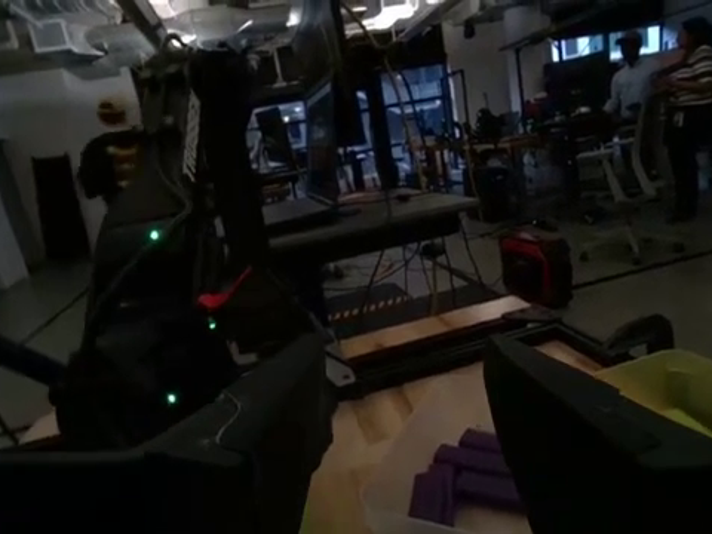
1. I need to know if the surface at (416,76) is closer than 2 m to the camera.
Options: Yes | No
No
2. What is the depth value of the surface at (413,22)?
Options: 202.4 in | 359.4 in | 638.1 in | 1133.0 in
202.4 in
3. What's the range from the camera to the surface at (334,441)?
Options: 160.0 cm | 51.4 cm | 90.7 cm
51.4 cm
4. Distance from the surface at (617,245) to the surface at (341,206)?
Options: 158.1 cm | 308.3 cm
308.3 cm
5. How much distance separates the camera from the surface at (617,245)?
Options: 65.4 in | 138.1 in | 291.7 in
138.1 in
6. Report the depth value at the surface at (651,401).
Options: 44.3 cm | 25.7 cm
44.3 cm
